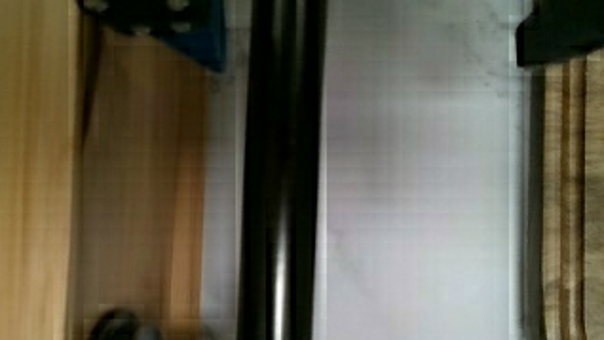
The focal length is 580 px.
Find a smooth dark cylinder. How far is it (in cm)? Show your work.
Pixel: (283, 116)
Edge pixels: (244, 192), (316, 195)
Size in the image = sqrt((316 - 244)^2 + (195 - 192)^2) = 72 px
Actual size: about 2.0 cm
Distance = focal length * actual size / size in the image = 580 * 2.0 / 72 = 16.1 cm
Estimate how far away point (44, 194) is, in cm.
12.3
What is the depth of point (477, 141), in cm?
23.6
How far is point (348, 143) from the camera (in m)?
0.246
